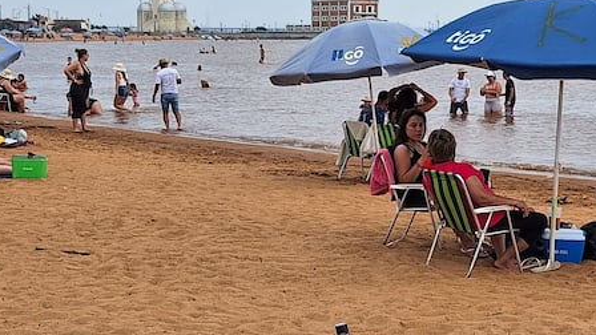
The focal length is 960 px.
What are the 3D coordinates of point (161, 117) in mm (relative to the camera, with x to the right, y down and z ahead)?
(-3380, -1236, 23698)

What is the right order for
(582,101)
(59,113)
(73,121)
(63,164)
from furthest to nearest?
(582,101), (59,113), (73,121), (63,164)

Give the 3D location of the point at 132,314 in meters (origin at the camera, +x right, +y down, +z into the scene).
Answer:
(-0.91, 0.81, 5.28)

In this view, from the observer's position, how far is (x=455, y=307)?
218 inches

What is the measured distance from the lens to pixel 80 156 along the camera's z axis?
43.1 feet

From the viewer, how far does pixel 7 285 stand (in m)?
5.87

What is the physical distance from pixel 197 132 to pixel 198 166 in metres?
8.19

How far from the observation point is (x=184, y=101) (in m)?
30.5

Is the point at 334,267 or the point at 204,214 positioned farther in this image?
the point at 204,214

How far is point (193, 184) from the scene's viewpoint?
10.5 meters

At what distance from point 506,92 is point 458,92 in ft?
5.56

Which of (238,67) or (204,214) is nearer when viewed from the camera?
(204,214)

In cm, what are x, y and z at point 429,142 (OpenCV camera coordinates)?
(88, -17, 648)

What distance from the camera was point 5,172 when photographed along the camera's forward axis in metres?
10.4

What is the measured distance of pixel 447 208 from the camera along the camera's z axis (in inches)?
248

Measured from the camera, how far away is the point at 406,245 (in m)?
7.27

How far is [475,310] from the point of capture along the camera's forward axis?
18.0 feet

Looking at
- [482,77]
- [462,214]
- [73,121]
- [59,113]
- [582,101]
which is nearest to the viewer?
[462,214]

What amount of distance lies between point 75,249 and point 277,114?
18.3 metres

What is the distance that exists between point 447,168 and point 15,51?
8.83 metres

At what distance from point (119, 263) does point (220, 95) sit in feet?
90.1

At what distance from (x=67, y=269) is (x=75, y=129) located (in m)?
12.0
